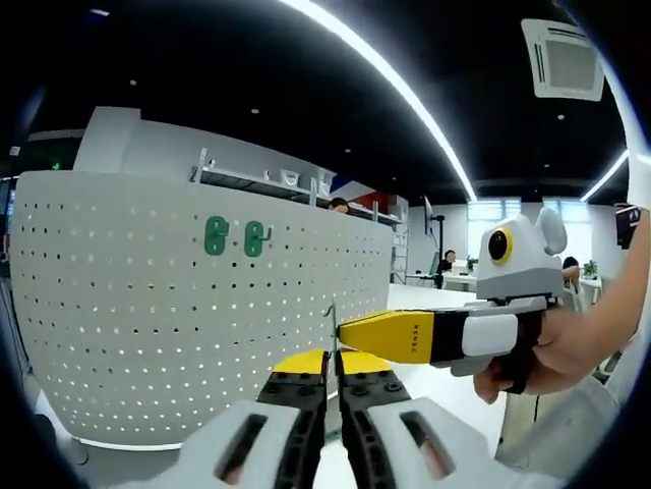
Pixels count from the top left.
The surface at column 377, row 225 is more remote from the camera than the surface at column 251, row 347 by 0.20 metres.
The camera sees the surface at column 306, row 192 at a depth of 2.80 metres.
The distance between the lens and the surface at column 345, row 196 is 4.24 metres.
Of the surface at column 220, row 151 and the surface at column 423, row 179, the shallower in depth is the surface at column 220, row 151.
Measured in 3D, the distance from the surface at column 377, row 225 to the surface at column 306, row 192 is 2.47 metres.
